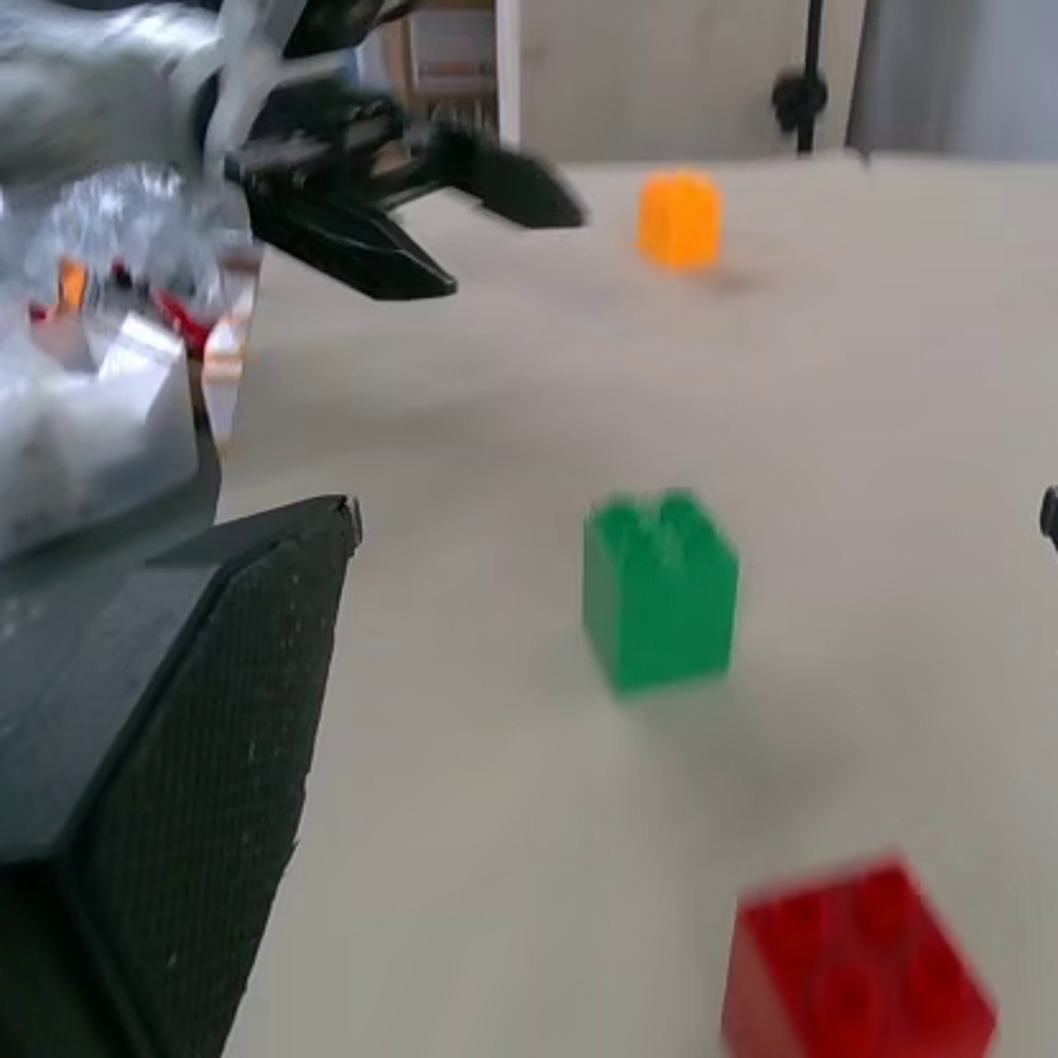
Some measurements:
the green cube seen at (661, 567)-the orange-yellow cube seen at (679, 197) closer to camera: the green cube
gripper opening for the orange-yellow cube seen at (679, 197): 4.2 cm
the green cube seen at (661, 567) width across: 4.1 cm
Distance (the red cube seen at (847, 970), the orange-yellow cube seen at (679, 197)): 42.4 cm
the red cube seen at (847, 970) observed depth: 15.9 cm
